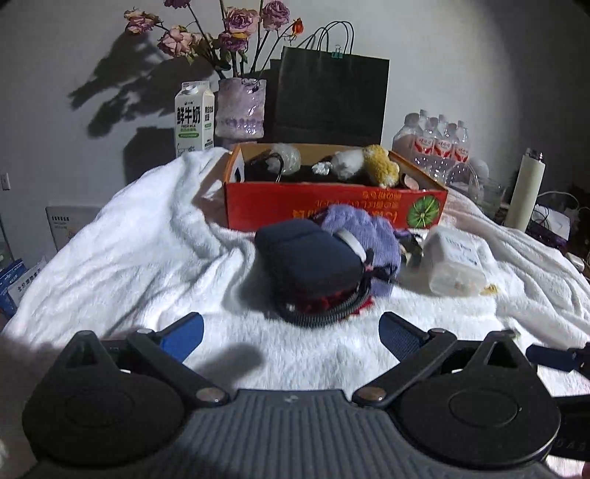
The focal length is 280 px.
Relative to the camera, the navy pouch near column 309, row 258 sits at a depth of 21.9 cm.
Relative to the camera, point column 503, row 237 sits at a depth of 34.0 cm.
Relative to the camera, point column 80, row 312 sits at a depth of 19.6 cm.
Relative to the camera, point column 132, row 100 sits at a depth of 63.8 cm.
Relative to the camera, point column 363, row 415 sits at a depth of 5.1 cm.
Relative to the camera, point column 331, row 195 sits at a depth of 34.1 cm.
